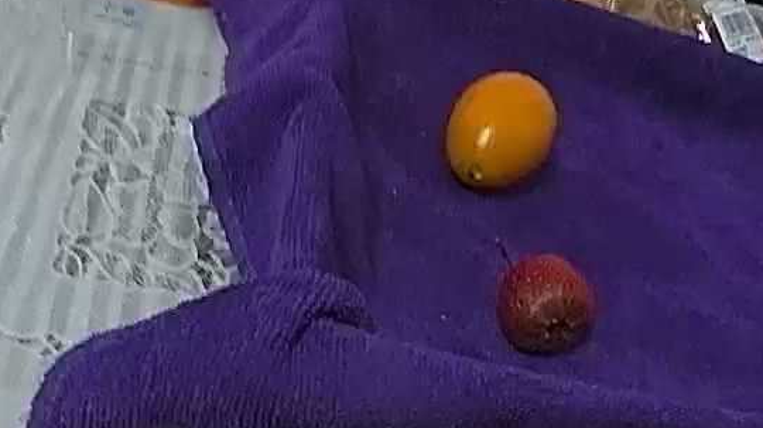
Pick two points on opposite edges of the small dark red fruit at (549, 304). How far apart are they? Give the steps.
Real span: about 2.4 cm
Endpoints: (496, 304), (594, 304)
Apparent span = 594 - 496 = 98 px
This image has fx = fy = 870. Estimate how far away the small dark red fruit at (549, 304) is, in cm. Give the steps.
Distance from the camera = focal length * real span / apparent span = 870 * 2.4 / 98 = 21.3 cm
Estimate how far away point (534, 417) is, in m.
0.161
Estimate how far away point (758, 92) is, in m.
0.352
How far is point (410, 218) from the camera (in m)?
0.243
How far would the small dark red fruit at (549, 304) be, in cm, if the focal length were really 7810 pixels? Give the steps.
Distance from the camera = focal length * real span / apparent span = 7810 * 2.4 / 98 = 191.3 cm
